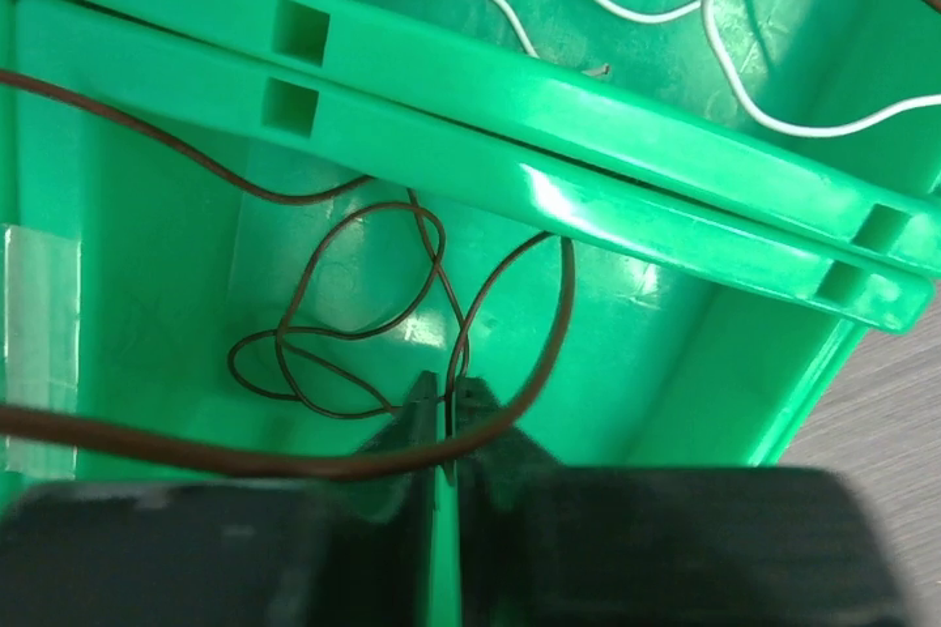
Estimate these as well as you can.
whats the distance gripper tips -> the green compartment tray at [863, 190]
Approximately 3.9 inches
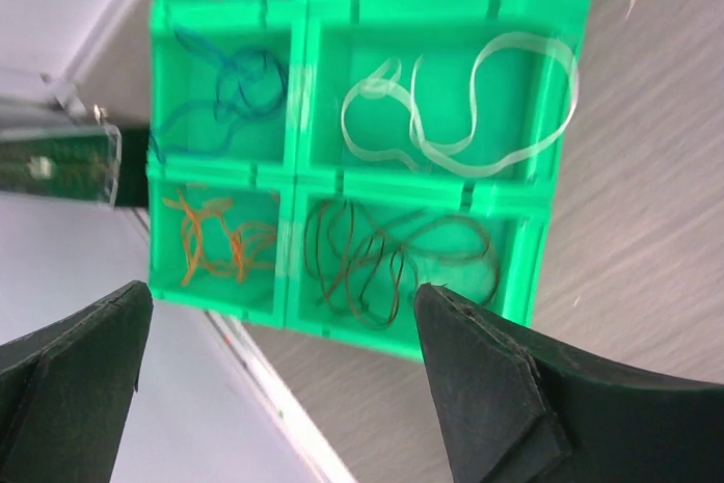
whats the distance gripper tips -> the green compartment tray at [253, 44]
Approximately 11.5 inches
